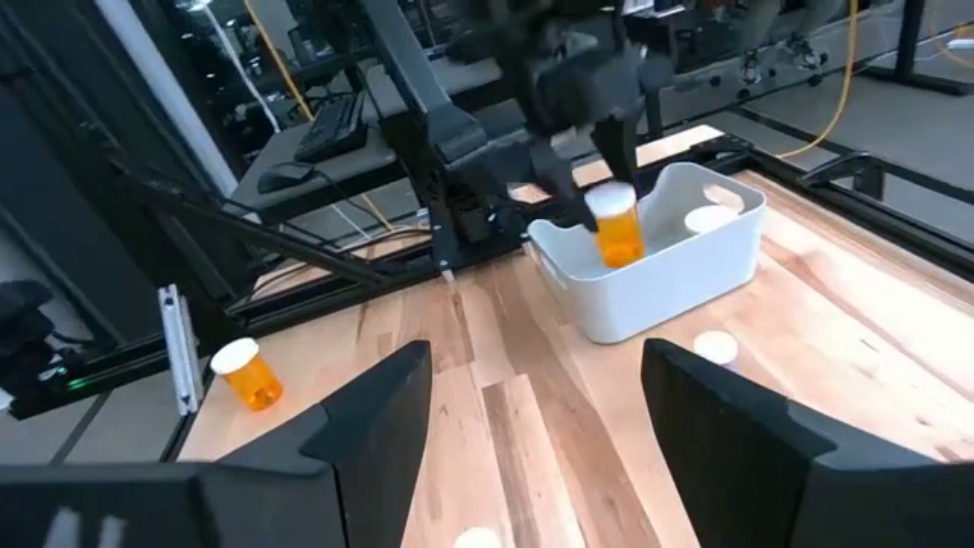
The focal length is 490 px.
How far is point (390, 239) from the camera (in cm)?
75.0
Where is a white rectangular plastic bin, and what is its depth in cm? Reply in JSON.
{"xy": [694, 265], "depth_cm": 42.2}
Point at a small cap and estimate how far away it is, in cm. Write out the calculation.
Location: (611, 198)
Edge pixels: (589, 207), (635, 191)
Size in the image = √((635 - 589)² + (207 - 191)²) = 49 px
True size ≈ 4.1 cm
Distance from the camera = focal length · true size / size in the image = 490 · 4.1 / 49 = 41.0 cm
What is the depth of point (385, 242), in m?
0.74
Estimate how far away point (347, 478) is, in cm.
6.1
